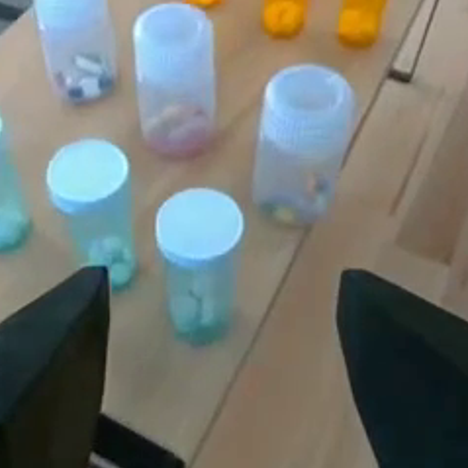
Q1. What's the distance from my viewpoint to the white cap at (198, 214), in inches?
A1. around 7.6 in

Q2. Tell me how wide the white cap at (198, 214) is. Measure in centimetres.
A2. around 2.8 cm

